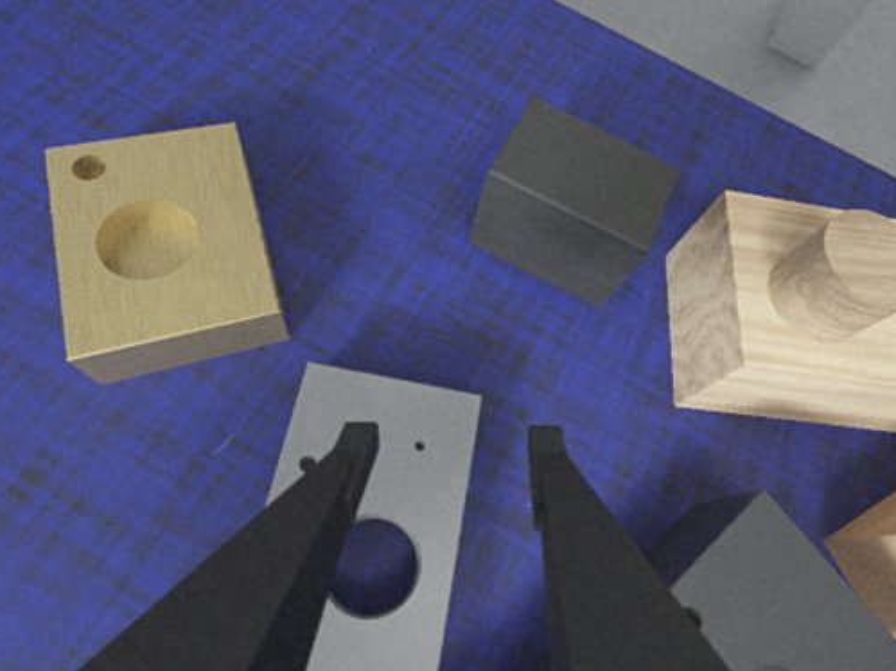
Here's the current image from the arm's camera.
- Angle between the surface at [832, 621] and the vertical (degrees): 90
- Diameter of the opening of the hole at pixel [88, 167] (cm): 1.2
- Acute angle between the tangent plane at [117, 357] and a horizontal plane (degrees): 89
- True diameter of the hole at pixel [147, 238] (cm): 3.6
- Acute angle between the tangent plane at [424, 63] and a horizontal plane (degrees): 0
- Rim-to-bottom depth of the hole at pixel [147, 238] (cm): 1.3
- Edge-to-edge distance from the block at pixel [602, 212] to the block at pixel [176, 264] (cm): 8.9
